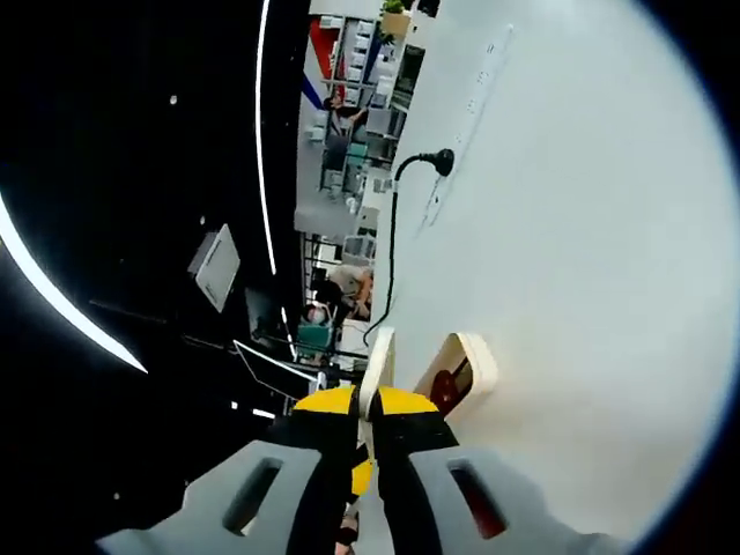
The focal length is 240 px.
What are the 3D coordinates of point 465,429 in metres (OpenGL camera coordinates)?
(0.076, -0.117, -0.150)

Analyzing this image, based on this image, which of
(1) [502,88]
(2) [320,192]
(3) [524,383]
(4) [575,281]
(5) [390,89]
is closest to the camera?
(4) [575,281]

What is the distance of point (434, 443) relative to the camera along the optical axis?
61 millimetres

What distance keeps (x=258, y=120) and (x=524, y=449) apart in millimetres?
4162

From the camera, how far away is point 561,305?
0.096 m

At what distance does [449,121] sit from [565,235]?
0.286 m

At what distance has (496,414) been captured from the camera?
0.405 feet

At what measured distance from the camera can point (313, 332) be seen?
1.843 meters

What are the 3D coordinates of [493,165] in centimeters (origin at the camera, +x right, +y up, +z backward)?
(11.1, 9.8, -17.7)

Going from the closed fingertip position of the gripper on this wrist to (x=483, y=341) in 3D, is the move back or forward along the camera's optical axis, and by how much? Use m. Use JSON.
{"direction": "forward", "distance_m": 0.034}

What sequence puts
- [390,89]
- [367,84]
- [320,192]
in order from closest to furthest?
[390,89]
[367,84]
[320,192]

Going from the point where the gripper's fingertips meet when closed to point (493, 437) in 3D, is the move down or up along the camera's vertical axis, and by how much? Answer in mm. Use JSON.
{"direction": "down", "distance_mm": 48}

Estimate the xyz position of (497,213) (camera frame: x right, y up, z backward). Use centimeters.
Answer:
(10.4, 5.1, -16.9)

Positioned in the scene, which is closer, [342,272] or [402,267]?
[402,267]

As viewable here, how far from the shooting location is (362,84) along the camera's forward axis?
10.614ft

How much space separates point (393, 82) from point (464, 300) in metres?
2.753

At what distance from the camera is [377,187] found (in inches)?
132.28

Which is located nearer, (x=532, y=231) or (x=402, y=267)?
(x=532, y=231)

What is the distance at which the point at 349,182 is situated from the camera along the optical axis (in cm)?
455.0

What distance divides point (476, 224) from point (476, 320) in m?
0.086

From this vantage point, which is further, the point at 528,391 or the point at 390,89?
the point at 390,89

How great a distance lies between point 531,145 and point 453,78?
27.5cm

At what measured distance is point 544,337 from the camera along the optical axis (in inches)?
4.10

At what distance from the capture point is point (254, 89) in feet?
8.230

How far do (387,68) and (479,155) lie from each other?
267.2 cm

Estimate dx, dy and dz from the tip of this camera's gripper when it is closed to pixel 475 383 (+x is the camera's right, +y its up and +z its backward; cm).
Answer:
(5.6, -1.0, -0.2)

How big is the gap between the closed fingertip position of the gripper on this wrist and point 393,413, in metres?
0.045
